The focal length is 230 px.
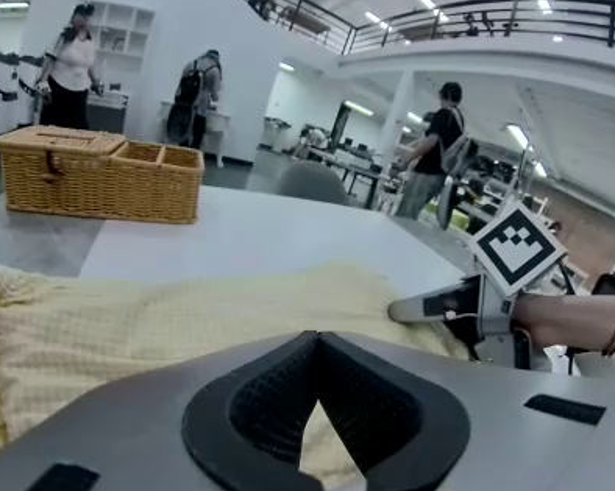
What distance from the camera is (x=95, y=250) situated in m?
0.230

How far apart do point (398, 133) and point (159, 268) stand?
402.3 centimetres

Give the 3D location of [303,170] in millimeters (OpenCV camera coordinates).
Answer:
(-16, -288, 876)

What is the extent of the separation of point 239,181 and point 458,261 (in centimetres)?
281.8

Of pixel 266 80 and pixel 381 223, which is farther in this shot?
pixel 266 80

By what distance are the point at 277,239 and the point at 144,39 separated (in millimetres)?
3704

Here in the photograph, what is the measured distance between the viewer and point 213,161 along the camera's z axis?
332.8 centimetres

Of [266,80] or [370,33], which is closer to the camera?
[266,80]

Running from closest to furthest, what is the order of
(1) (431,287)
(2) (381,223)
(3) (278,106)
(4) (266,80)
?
(1) (431,287) → (2) (381,223) → (4) (266,80) → (3) (278,106)

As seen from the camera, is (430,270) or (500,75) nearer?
(430,270)

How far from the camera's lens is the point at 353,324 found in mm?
262

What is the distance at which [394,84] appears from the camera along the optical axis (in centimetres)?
394.9

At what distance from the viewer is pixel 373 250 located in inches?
19.44

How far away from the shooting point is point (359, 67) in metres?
3.946

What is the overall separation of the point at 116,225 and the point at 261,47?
3.915 metres

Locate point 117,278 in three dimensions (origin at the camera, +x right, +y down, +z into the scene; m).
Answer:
(-0.202, 0.040, 0.215)

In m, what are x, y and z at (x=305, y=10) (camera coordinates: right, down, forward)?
(-0.083, -5.122, 3.683)

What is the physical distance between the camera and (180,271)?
26.0 centimetres

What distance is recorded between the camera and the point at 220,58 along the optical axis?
2.653 meters

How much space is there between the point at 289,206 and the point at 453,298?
1.363 ft

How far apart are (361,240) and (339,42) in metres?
6.187

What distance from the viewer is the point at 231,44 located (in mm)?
2603

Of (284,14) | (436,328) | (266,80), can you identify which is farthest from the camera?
(284,14)
